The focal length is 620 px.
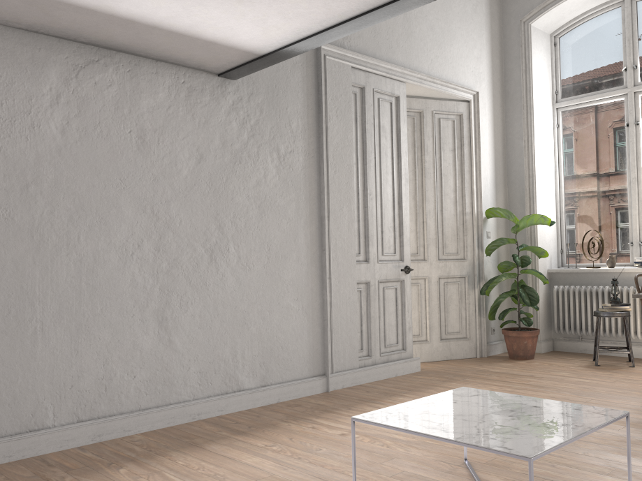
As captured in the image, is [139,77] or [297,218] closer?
[139,77]

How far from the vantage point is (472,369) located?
19.6 feet

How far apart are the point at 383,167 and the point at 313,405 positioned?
2366 millimetres

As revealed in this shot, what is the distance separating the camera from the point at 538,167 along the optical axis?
7025mm

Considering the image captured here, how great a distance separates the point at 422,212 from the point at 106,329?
370cm

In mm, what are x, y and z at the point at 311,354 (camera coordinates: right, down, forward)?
(-79, 937, 5054)

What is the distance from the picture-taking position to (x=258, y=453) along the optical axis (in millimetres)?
3489

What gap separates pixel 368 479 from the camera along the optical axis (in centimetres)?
301

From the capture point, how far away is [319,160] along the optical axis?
17.1ft

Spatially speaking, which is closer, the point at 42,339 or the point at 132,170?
the point at 42,339

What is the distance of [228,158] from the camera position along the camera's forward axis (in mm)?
4591

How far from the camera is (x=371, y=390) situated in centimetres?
512

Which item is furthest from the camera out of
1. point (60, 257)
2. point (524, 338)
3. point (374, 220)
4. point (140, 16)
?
point (524, 338)

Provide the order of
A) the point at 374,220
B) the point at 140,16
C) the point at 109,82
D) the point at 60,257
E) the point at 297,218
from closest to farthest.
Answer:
the point at 140,16 < the point at 60,257 < the point at 109,82 < the point at 297,218 < the point at 374,220

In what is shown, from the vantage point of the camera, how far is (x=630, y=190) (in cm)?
668

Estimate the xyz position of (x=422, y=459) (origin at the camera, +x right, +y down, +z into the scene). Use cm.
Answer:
(55, 118, 330)

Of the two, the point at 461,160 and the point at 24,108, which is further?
the point at 461,160

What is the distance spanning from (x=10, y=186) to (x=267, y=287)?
76.2 inches

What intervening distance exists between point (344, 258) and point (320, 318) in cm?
58

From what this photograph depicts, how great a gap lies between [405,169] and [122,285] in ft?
10.1

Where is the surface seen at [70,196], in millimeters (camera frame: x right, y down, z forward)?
(-1517, -267, 3797)

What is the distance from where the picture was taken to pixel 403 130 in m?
6.02

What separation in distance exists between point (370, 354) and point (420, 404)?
2.71 m
